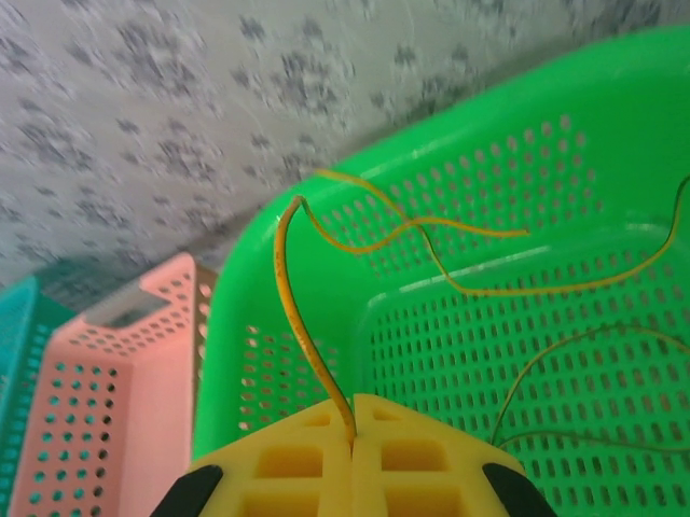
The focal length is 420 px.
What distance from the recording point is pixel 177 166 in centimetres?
31.8

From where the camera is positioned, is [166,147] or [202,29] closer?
[202,29]

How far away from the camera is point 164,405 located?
0.379 metres

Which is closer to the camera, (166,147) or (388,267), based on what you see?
(388,267)

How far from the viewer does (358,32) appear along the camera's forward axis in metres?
0.229

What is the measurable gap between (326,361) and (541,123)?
0.179m

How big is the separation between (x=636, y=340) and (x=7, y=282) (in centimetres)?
59.3

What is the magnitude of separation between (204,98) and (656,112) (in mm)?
235

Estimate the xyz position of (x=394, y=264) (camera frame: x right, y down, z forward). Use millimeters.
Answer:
(29, 3, 259)

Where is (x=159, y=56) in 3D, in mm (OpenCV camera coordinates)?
(-106, -114, 235)

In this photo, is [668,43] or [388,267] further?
[388,267]

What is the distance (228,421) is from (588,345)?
0.597ft

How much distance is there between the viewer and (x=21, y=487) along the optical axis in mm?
324

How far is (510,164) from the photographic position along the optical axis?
0.627 feet

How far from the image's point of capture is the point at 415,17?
224 mm

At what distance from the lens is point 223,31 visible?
0.224m

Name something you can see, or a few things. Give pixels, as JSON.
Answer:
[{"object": "yellow strand", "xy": [287, 292]}]

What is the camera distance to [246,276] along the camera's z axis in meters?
0.237
